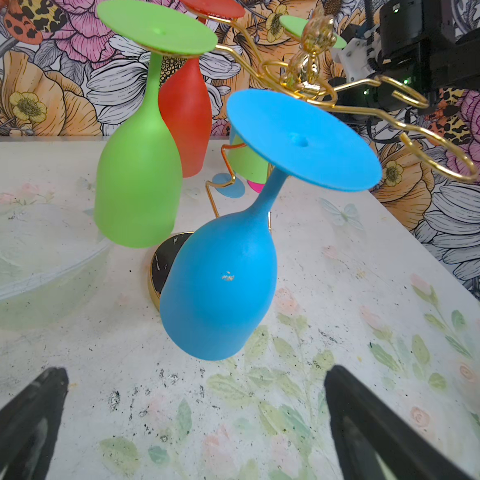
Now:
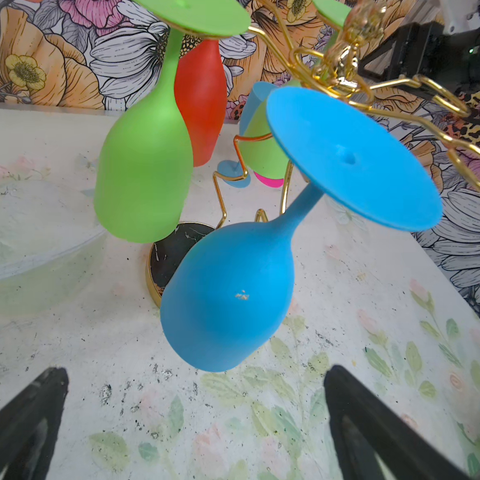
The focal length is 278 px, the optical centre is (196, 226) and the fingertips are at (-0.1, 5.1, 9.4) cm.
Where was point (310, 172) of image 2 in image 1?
[268, 155]
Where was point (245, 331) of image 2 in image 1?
[234, 313]
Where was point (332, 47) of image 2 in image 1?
[295, 57]
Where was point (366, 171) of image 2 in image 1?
[319, 151]
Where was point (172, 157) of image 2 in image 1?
[161, 165]
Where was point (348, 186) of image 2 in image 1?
[303, 163]
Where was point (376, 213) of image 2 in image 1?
[328, 181]
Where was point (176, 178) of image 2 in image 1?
[167, 184]
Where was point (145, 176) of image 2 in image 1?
[138, 184]
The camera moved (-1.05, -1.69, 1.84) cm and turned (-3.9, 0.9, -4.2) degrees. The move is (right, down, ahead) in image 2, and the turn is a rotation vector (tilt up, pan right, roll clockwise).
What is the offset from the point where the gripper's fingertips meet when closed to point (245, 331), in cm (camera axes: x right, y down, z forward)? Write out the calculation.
In image 1: (234, 313)
Lens distortion: small
Corrected for the turn = (234, 313) rotated by (3.9, -0.9, 4.2) degrees = (223, 295)
Disparity in y = 295 − 331 = -36 px
Pixels from centre = 295 − 226 = 69 px
Depth = (focal length × move down − pixels from centre × move ahead) / disparity = (278 × (-1.69) − 69 × 1.84) / (-36) = (-469.82 − 126.96) / (-36) = -596.78 / (-36) = 16.6 cm
Right of the camera ≈ 3.0 cm
Down from the camera ≈ 5.9 cm
From the fingertips = (right, down, depth) − fingertips = (3.0, 5.9, 16.6) − (-0.1, 5.1, 9.4) = (3.1, 0.8, 7.2) cm
Would the fingertips close on that exact spot? no
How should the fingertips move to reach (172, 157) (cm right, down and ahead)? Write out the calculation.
In image 1: (161, 165)
Lens distortion: small
Corrected for the turn = (161, 165) rotated by (3.9, -0.9, 4.2) degrees = (161, 142)
Disparity in y = 142 − 157 = -15 px
Pixels from centre = 142 − 226 = -84 px
Depth = (focal length × move down − pixels from centre × move ahead) / disparity = (278 × (-1.69) − (-84) × 1.84) / (-15) = (-469.82 − (-154.56)) / (-15) = -315.26 / (-15) = 21.0 cm
Right of the camera ≈ -1.8 cm
Down from the camera ≈ -4.9 cm
From the fingertips = (right, down, depth) − fingertips = (-1.8, -4.9, 21.0) − (-0.1, 5.1, 9.4) = (-1.7, -10.0, 11.6) cm
Would the fingertips close on that exact spot? no
